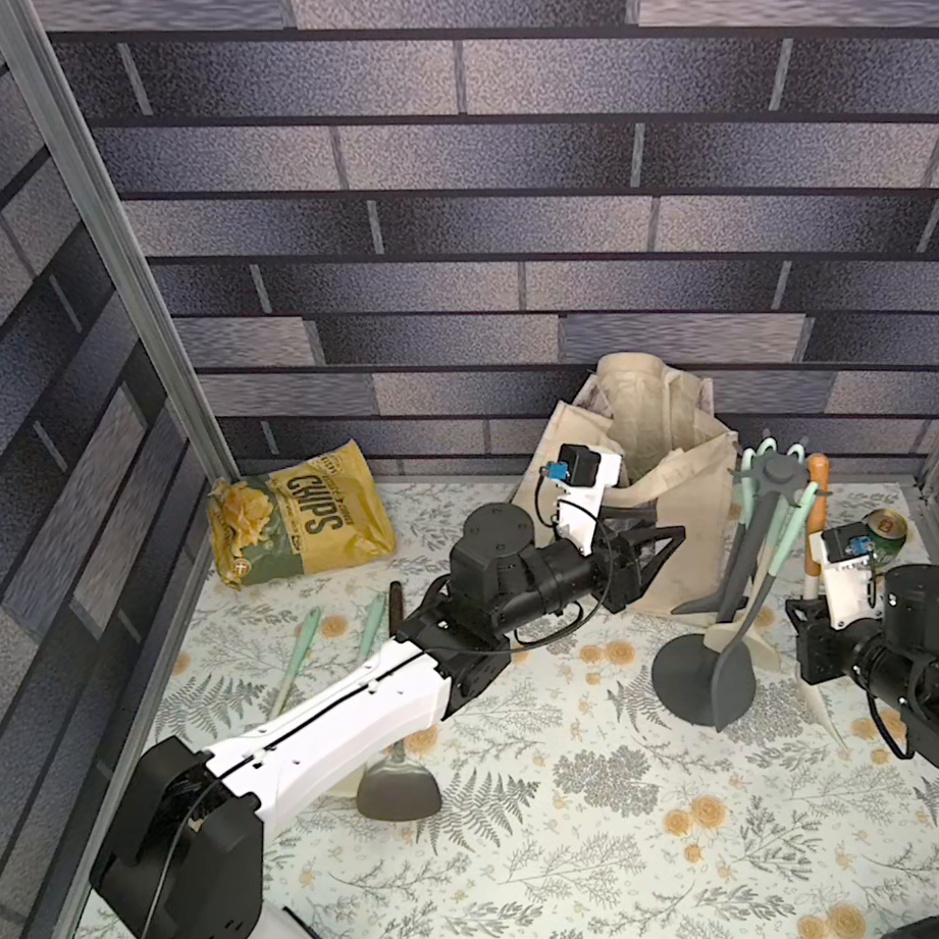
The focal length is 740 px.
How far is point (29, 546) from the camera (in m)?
0.795
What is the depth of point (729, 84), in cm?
82.6
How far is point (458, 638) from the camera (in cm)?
60.8
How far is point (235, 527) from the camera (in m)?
1.053
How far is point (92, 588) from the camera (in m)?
0.909
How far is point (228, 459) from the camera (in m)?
1.238
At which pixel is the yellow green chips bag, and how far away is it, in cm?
(328, 509), 109.7 cm
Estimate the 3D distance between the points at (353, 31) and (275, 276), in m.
0.323
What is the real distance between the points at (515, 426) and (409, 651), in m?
0.673
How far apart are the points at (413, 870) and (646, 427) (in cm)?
68.5
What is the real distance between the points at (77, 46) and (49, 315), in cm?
28.1
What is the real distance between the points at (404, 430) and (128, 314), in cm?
40.7
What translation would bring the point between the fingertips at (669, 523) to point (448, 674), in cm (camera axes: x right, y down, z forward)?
-19.6, 12.2, -14.2
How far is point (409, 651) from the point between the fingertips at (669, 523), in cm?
28.5
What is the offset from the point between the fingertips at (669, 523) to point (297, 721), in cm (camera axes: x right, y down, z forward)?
-29.0, 14.2, -21.3
